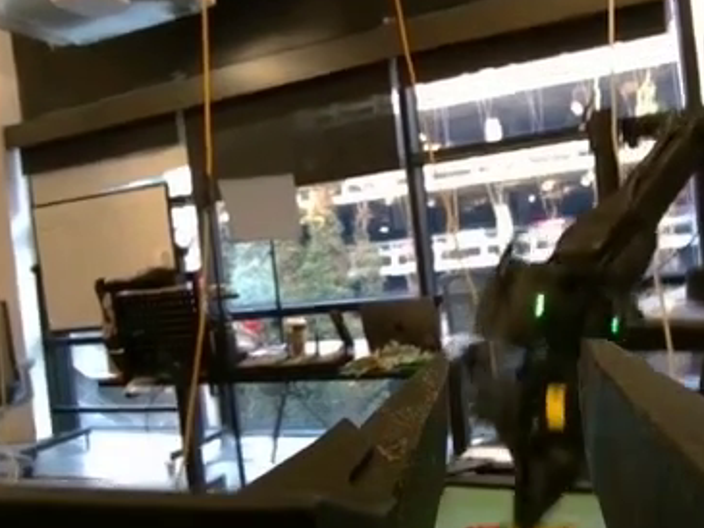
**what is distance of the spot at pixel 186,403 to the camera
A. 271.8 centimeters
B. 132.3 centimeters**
A

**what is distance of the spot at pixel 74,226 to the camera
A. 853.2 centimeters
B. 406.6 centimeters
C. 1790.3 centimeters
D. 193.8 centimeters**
B

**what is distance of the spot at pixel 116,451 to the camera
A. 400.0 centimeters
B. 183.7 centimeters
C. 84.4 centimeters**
A

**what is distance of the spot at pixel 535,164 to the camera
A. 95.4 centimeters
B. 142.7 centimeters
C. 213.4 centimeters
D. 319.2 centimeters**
D

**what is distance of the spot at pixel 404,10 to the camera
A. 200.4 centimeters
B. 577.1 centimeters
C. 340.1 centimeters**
C

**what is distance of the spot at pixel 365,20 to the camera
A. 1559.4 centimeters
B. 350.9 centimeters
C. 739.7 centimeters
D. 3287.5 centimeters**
B

